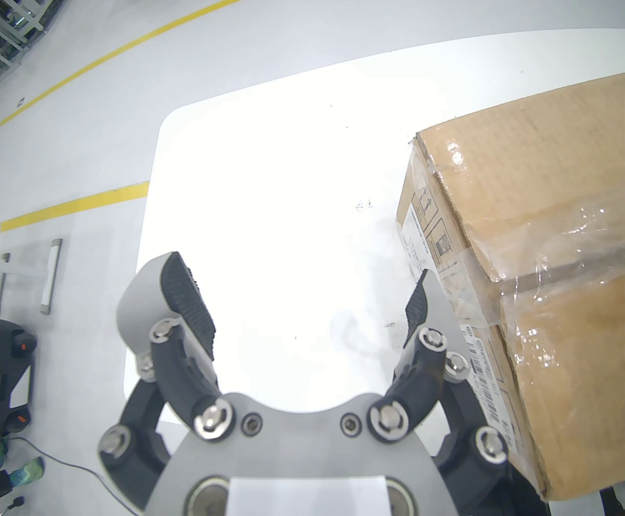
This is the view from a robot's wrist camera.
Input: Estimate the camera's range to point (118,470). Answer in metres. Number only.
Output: 0.057
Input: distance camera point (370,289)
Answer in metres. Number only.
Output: 0.310
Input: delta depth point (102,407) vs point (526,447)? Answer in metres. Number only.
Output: 0.966
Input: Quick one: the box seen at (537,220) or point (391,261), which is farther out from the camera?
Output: point (391,261)
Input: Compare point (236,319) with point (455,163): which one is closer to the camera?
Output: point (455,163)
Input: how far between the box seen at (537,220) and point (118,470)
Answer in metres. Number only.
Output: 0.226
